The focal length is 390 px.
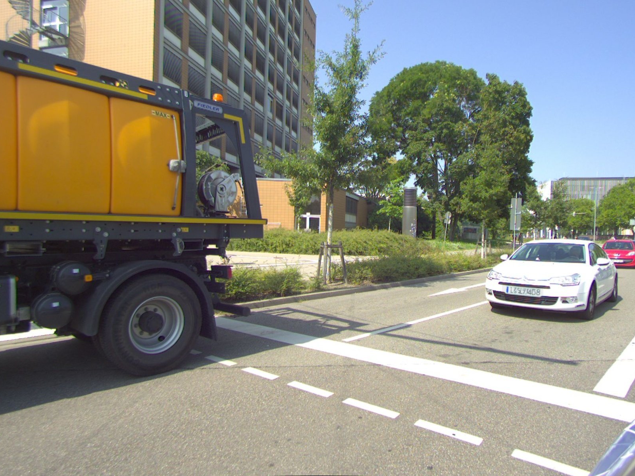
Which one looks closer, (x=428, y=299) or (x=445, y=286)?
(x=428, y=299)

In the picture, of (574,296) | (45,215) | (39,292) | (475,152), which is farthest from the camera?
(475,152)

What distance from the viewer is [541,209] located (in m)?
27.7

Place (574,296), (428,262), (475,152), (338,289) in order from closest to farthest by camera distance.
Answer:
(574,296) < (338,289) < (428,262) < (475,152)

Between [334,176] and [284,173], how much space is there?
4.77ft

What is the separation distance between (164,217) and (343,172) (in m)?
6.56

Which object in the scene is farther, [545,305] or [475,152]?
[475,152]

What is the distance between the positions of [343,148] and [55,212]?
7463mm

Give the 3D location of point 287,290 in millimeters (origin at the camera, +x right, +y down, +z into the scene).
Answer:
(-696, 1191, 9257)

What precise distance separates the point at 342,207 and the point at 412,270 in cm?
2222

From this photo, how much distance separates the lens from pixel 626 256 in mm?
19838

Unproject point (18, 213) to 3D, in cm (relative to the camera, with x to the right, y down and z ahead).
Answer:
(-257, -21, 341)

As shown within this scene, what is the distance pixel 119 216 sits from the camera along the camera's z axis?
3983 mm

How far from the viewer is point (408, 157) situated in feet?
150

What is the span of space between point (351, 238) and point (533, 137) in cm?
2509

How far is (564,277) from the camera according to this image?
7055 millimetres

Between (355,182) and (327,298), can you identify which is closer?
(327,298)

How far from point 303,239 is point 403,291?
13.1 metres

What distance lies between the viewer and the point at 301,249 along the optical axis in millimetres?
22730

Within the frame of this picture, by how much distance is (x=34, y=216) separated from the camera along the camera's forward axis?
3.49 m

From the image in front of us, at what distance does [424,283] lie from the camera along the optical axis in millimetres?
12170

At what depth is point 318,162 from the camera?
997cm

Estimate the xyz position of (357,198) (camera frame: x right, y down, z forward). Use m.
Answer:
(4.31, -4.01, 41.99)
